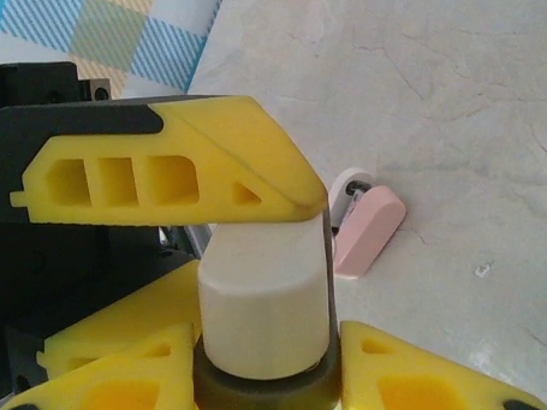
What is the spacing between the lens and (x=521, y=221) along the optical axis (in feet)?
0.700

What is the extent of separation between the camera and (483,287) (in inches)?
8.80

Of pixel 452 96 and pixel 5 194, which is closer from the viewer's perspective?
pixel 5 194

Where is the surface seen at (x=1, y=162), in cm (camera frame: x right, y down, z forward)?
(-5.9, -0.9, 10.0)

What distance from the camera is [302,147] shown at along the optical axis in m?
0.377

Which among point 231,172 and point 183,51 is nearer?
point 231,172

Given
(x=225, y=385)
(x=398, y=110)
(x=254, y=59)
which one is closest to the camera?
(x=225, y=385)

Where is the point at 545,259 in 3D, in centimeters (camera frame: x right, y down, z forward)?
(11.3, 2.2, 20.2)

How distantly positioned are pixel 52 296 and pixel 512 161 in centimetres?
20.0

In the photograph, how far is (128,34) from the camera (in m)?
0.645

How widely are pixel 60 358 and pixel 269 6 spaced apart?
1.461 ft

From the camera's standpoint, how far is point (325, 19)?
38.4 centimetres

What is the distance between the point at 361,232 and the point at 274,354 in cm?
19.9

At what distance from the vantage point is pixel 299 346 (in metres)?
0.074

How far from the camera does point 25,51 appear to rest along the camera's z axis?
607 mm

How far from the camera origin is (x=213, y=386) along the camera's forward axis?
0.255ft

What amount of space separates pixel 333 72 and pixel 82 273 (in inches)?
10.62

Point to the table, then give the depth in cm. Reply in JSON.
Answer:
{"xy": [503, 126], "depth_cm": 22.8}
